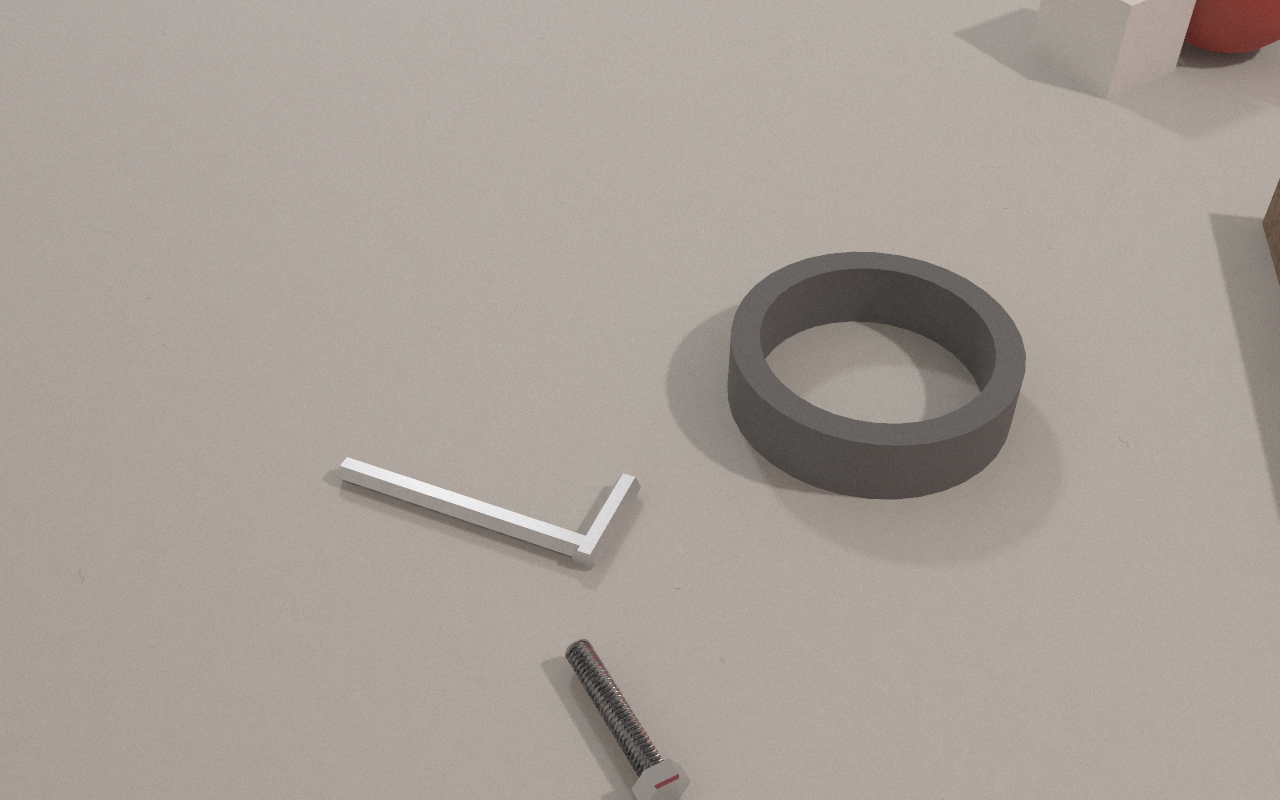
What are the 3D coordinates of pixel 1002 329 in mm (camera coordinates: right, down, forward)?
(119, -23, 447)

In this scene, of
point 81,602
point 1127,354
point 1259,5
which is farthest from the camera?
point 1259,5

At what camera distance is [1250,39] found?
0.597m

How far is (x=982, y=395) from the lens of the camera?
42.4 cm

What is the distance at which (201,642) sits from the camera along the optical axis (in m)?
0.385

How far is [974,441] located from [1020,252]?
127 mm

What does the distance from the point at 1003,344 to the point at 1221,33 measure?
25.0 centimetres

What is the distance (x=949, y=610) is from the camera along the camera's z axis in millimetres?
394

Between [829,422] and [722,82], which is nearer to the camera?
[829,422]

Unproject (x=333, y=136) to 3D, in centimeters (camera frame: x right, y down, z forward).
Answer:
(-12.8, -11.0, 57.2)

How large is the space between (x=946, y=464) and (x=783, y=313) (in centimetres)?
8.3

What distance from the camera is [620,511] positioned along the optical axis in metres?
0.414

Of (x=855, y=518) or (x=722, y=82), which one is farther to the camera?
(x=722, y=82)

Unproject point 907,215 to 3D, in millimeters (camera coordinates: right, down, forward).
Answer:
(104, -72, 533)

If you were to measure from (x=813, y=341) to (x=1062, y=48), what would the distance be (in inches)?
8.80

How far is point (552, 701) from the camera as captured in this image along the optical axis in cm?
37.1

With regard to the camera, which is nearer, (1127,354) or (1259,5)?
(1127,354)

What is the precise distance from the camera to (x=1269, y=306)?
49.3 centimetres

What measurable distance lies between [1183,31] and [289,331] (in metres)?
0.403

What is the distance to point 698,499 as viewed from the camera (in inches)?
16.72

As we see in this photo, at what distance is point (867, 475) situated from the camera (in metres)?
0.418

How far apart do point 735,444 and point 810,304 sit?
0.065m

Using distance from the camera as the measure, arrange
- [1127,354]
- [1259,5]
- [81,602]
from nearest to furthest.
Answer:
1. [81,602]
2. [1127,354]
3. [1259,5]
